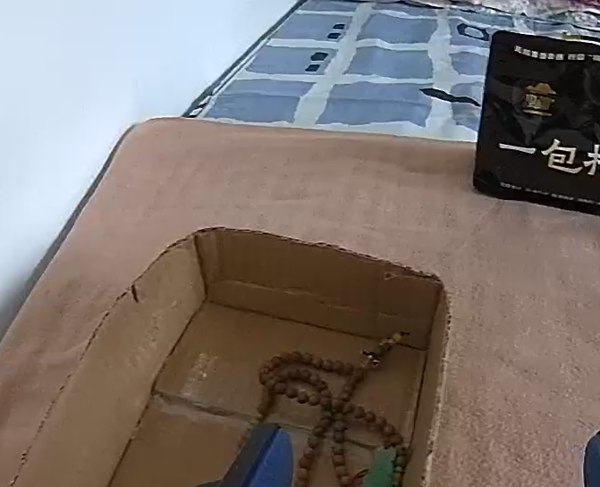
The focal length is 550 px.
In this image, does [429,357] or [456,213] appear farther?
[456,213]

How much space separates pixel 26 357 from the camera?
0.350 m

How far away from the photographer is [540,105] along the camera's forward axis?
0.408 m

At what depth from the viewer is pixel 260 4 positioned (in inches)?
34.67

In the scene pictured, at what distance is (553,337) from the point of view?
0.337 m

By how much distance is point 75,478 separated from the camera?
9.82 inches

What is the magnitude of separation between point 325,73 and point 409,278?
1.657 feet

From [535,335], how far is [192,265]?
0.230 metres

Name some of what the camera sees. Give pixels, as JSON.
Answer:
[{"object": "shallow cardboard box", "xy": [422, 374]}, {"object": "brown bead necklace", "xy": [325, 408]}]

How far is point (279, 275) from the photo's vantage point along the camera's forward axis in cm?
34.4

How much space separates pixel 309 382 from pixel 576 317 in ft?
0.631

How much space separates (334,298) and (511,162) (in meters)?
0.215

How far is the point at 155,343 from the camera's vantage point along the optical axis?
12.78 inches

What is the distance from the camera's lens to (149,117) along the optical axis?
1.979 ft

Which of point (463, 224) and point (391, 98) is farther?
point (391, 98)

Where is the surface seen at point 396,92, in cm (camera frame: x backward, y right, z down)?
(-65.8, 11.3, -18.7)

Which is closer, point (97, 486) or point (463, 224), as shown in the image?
point (97, 486)

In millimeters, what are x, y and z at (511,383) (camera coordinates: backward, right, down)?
(-312, 127, 86)
